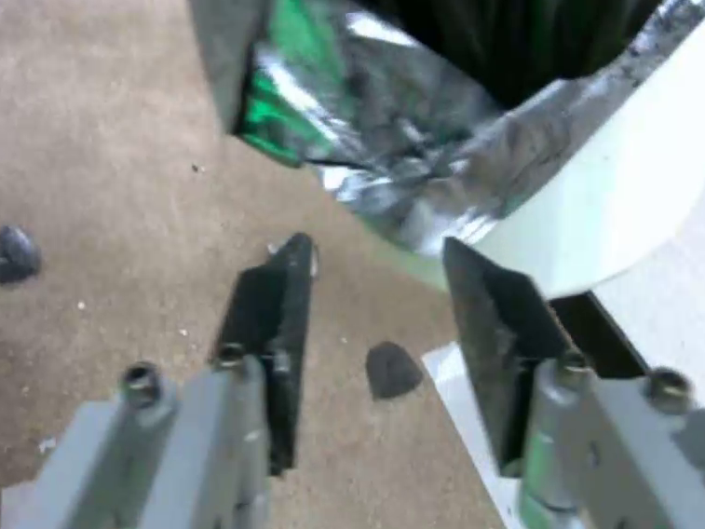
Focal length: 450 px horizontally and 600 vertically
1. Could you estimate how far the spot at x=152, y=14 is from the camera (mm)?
About 792mm from the camera.
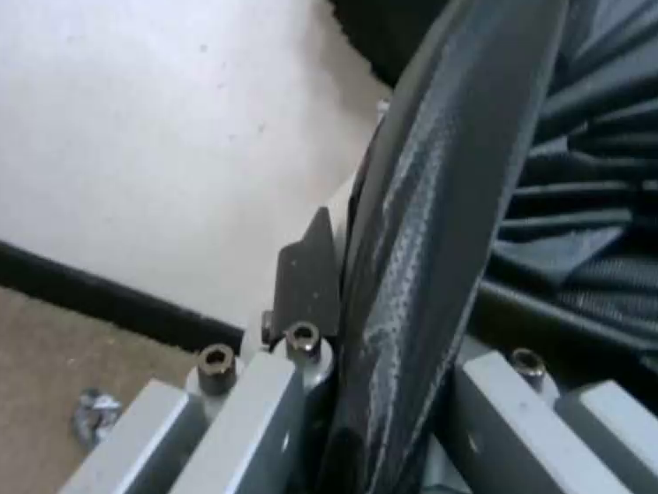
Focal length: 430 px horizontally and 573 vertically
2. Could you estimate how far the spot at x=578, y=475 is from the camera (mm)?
About 71mm from the camera.
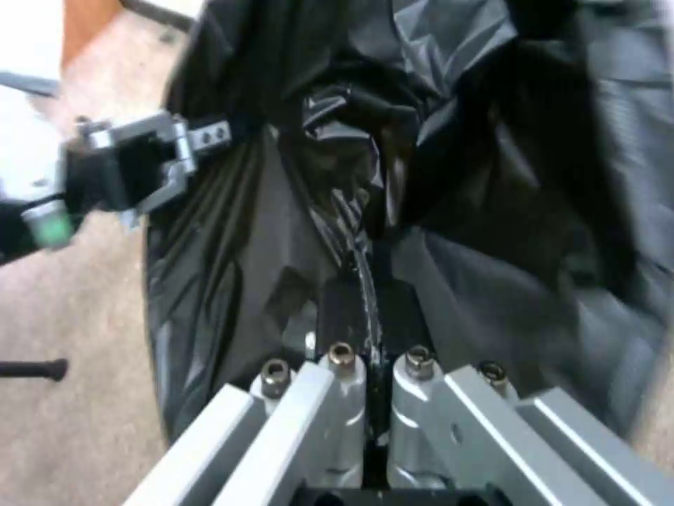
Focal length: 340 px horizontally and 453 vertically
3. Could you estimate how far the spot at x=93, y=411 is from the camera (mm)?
About 640mm from the camera.
